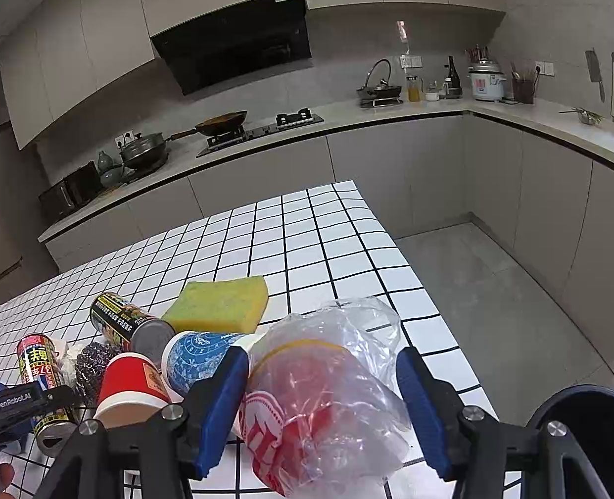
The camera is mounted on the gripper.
If you measured straight from the patterned blue cup located at (x=199, y=359) to point (x=186, y=233) with a ruler, what would you get?
Answer: roughly 37.6 centimeters
which one is more distant the patterned blue cup located at (x=199, y=359) or the sponge located at (x=219, y=304)
Answer: It's the sponge.
which is nearer, point (x=186, y=233) or point (x=234, y=260)
Answer: point (x=234, y=260)
